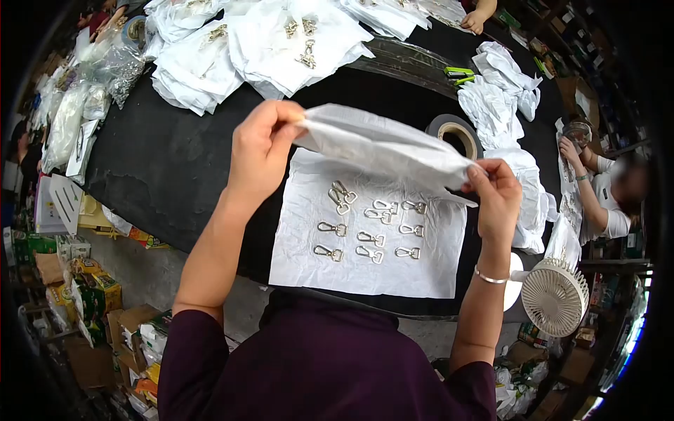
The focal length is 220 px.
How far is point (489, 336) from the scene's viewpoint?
223mm

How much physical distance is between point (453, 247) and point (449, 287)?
0.077 meters

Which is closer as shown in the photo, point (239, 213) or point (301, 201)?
point (239, 213)

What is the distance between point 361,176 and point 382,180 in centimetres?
3.7

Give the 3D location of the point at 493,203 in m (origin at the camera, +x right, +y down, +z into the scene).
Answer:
(0.200, -0.007, 0.211)

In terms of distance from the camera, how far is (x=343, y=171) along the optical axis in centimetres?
36.5

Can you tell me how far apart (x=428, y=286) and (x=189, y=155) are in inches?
20.82

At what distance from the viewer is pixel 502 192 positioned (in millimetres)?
207

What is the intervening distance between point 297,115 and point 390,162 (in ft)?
0.450

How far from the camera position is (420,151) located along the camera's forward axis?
0.782 feet

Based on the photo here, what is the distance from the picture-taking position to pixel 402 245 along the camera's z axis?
0.363m

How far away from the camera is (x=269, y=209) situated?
340mm

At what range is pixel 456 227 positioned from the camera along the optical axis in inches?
13.91

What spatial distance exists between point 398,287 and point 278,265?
0.665 feet

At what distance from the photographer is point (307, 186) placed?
36.5cm

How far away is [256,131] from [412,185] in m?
0.281

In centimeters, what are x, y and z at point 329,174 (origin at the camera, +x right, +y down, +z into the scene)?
(-0.3, -6.0, 36.4)

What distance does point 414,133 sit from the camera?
23.5cm

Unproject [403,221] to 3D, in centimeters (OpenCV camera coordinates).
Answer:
(12.9, 2.1, 37.0)
